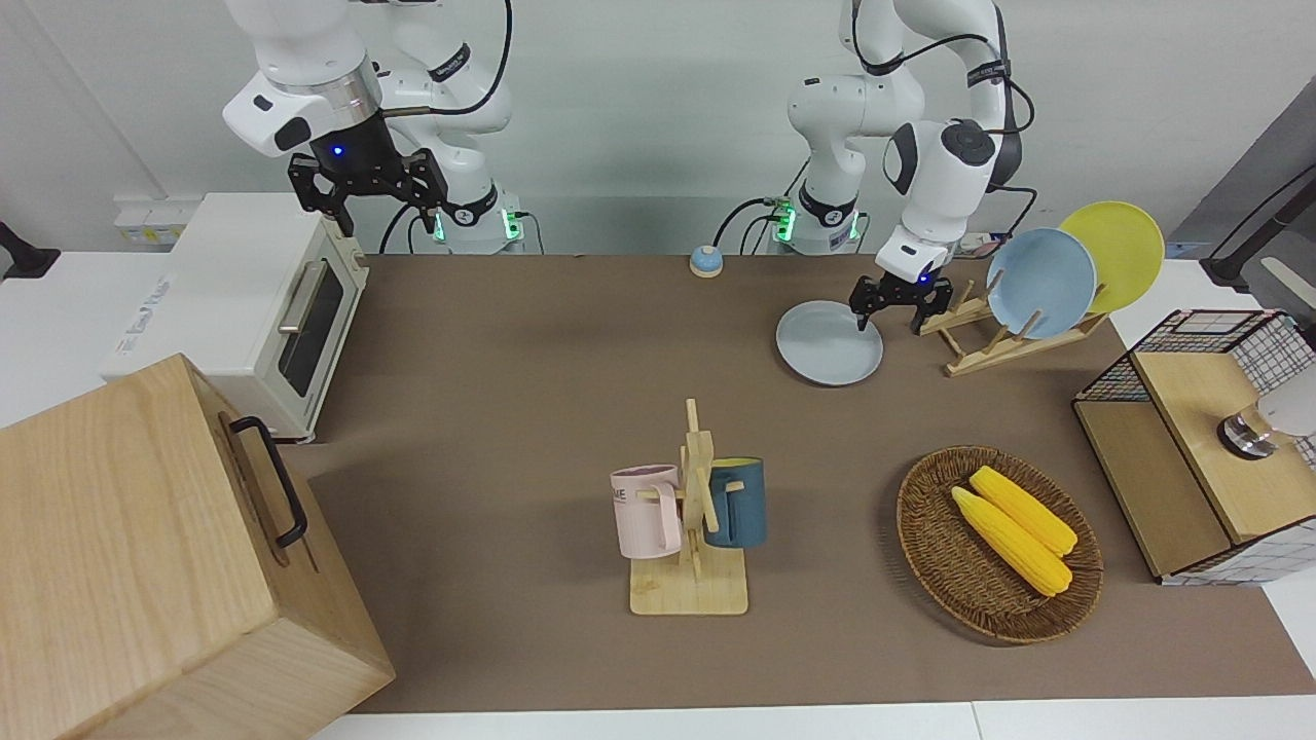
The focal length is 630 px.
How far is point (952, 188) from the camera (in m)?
0.810
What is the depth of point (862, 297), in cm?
99.6
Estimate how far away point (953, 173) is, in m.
0.798
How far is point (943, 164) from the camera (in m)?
0.802
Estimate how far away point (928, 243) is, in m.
0.876
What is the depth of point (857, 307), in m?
1.011
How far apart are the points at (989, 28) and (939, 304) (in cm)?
39.2
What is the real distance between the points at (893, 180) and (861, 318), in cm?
23.1
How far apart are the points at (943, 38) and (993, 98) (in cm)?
11.3
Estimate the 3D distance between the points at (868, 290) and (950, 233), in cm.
15.2
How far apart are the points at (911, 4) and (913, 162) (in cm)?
22.1
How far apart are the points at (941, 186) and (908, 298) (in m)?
0.223
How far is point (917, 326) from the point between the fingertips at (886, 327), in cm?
4.8
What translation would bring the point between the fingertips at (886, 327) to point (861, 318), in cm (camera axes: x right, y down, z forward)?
-5.3, -1.3, -2.8
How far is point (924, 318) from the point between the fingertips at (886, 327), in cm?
6.2
